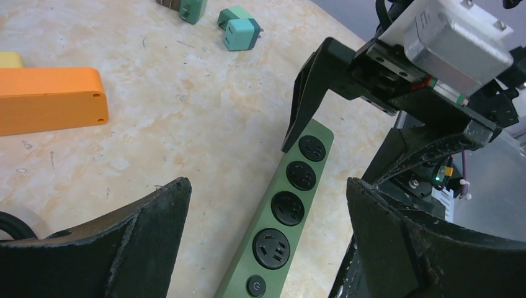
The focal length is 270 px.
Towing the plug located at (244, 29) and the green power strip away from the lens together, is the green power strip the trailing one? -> Yes
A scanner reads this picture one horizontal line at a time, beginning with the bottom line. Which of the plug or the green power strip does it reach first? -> The green power strip
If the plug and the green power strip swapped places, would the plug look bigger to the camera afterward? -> Yes
